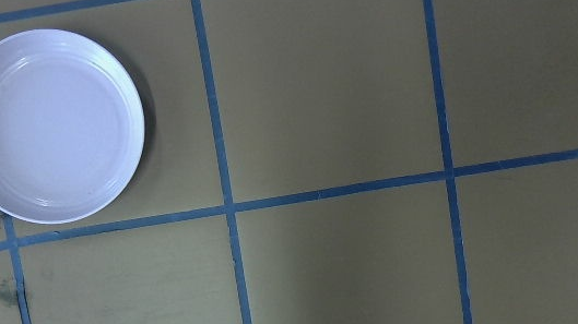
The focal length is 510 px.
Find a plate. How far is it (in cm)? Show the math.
Pixel: (47, 121)
Edges: (48, 30), (48, 223)
Span in the image = 223 − 30 = 193 px
True span ≈ 19.8 cm
Distance = focal length × true span ÷ span in the image = 510 × 19.8 ÷ 193 = 52.3 cm
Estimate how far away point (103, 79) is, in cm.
53.5
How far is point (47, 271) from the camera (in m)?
0.553
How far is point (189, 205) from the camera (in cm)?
54.8
